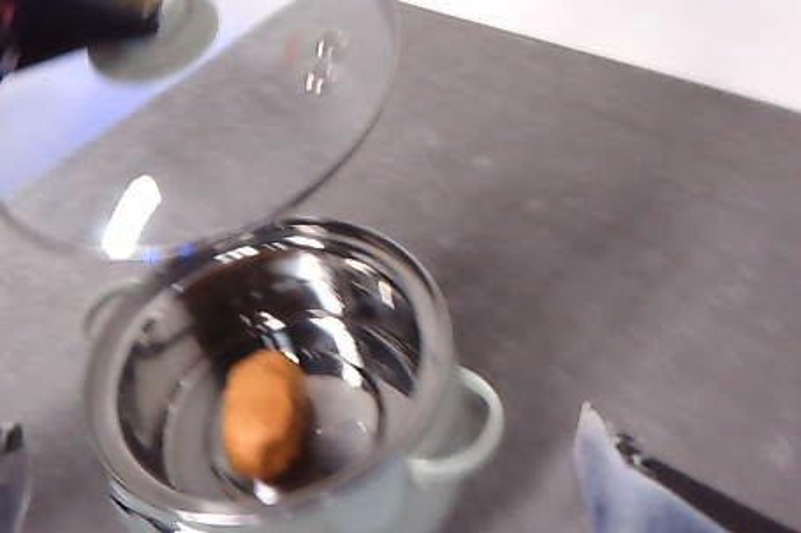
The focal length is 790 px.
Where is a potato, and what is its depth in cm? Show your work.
Pixel: (264, 414)
Endpoints: (257, 481), (272, 348)
Span in pixels = sqrt((272 - 257)**2 + (481 - 348)**2) = 134 px
True span ~ 8.9 cm
Depth = focal length * true span / span in pixels = 790 * 8.9 / 134 = 52.5 cm
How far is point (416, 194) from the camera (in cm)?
76.7
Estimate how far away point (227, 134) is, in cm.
89.6
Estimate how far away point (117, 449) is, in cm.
47.6
